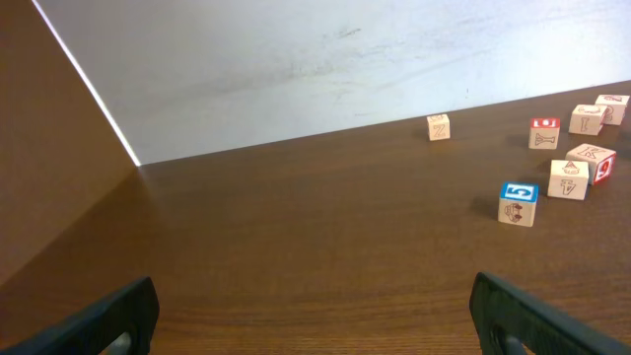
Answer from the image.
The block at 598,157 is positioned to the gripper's right.
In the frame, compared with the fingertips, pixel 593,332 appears lower.
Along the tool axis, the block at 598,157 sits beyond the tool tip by 9.1 in.
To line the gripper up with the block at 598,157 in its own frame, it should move 11.4 in right and 2.0 in down.
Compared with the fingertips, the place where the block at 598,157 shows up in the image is higher.
